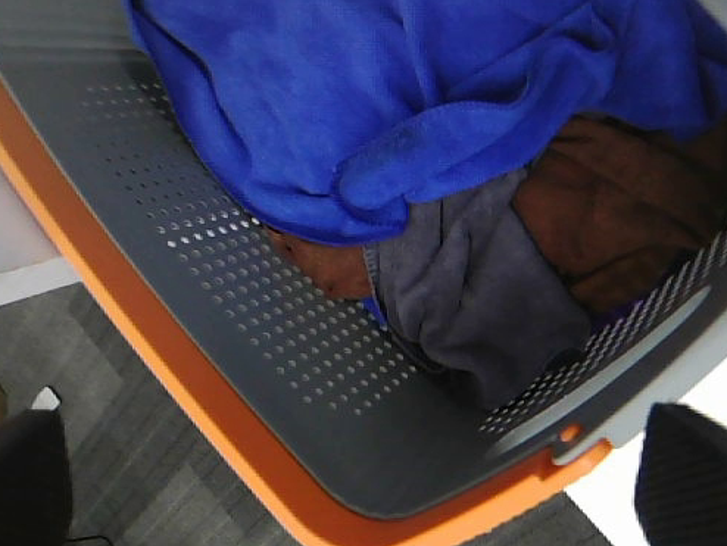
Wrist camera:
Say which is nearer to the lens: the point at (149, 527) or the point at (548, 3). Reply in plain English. Comparing the point at (149, 527) with the point at (548, 3), the nearer to the camera is the point at (548, 3).
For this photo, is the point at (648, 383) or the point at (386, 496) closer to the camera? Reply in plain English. The nearer to the camera, of the point at (648, 383) and the point at (386, 496), is the point at (648, 383).
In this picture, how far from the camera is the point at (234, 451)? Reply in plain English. The depth of the point at (234, 451) is 30.5 centimetres.
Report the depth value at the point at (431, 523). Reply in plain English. The estimated depth of the point at (431, 523) from the camera is 28.4 centimetres.
